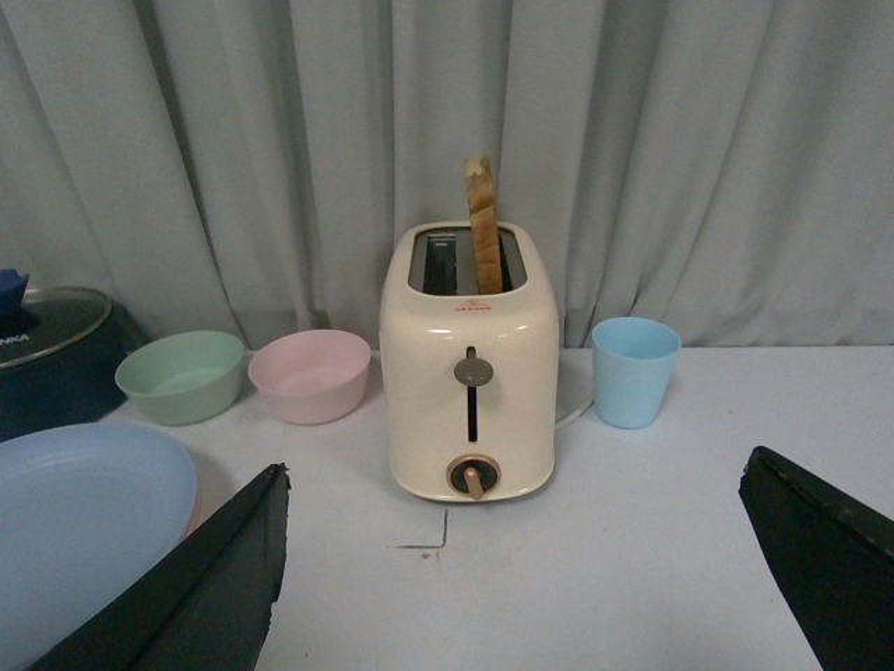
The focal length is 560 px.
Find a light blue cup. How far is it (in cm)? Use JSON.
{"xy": [619, 401], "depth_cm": 49.4}
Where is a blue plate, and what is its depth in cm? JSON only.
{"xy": [98, 496], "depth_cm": 44.0}
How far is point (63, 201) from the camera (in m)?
0.540
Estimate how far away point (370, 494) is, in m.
0.443
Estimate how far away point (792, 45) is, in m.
0.443
